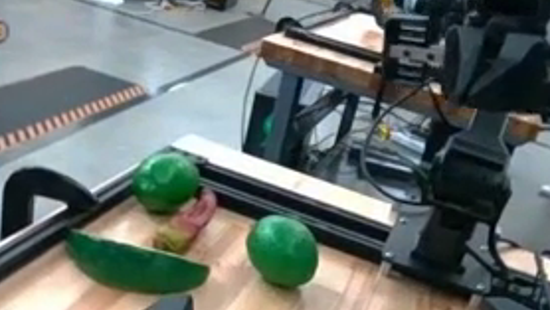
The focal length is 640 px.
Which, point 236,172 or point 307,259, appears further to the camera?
point 236,172

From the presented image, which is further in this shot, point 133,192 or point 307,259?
point 133,192

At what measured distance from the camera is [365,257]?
0.752m

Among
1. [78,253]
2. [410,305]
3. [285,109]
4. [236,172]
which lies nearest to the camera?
[78,253]

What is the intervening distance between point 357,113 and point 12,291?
2350mm

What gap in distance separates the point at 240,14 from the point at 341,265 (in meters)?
5.412

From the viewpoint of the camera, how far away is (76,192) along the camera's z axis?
0.675 metres

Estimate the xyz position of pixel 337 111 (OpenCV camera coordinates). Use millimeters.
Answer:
(272, -184, 2812)

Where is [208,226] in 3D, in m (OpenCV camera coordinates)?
(-0.077, 0.084, 0.747)

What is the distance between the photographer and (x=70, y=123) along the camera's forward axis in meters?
3.109

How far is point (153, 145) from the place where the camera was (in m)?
3.094

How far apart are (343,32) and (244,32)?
3.441 m

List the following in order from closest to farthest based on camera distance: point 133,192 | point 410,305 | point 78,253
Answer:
point 78,253
point 410,305
point 133,192

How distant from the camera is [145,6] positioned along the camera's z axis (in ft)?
18.435

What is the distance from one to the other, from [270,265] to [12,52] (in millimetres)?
3672

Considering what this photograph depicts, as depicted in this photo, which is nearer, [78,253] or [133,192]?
[78,253]

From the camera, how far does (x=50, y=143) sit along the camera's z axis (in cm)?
287.8

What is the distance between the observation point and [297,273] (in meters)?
0.640

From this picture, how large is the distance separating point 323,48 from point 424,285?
1264mm

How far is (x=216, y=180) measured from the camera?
839mm

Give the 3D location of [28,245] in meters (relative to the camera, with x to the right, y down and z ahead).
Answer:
(-0.233, 0.087, 0.605)

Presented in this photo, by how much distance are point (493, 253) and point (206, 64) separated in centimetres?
397.0

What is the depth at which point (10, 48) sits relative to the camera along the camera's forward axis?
13.003ft
